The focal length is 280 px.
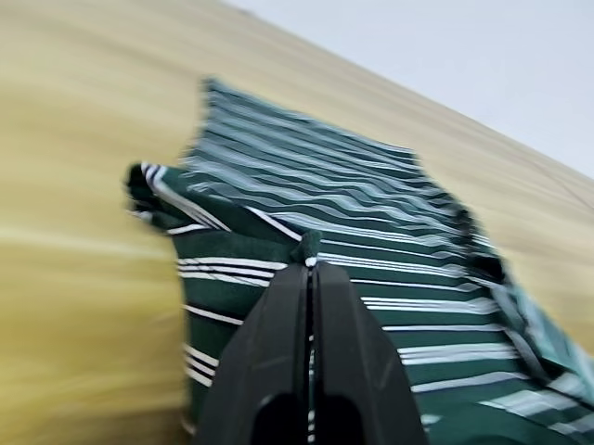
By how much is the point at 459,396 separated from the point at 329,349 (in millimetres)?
137

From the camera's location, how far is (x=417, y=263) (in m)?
0.219

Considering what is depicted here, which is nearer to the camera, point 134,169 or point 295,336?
point 295,336

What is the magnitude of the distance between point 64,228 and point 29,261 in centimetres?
2.4

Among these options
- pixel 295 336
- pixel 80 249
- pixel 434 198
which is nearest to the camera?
pixel 295 336

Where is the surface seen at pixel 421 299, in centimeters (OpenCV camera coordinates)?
(8.3, 4.1, 19.4)

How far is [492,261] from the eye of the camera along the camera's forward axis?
0.811 feet

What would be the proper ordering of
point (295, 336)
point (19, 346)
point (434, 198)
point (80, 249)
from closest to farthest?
point (295, 336) < point (19, 346) < point (80, 249) < point (434, 198)

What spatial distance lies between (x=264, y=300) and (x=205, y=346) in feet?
0.201

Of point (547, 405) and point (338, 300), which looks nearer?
point (338, 300)

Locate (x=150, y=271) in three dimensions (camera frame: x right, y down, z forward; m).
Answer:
(-0.078, 0.016, 0.145)

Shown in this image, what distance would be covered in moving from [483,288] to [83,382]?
0.259m

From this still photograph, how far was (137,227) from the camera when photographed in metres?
0.159

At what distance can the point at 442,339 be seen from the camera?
0.582ft

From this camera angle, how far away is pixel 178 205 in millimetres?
149

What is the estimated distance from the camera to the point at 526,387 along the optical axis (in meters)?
0.175

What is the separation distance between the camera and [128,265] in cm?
14.3

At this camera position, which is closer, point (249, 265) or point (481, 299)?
point (249, 265)

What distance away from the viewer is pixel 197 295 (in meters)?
0.130

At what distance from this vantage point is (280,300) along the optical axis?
0.073 m

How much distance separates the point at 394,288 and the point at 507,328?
9.7 cm

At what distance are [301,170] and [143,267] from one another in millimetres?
166

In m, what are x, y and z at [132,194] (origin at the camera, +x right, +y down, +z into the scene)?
(-0.097, -0.026, 0.161)
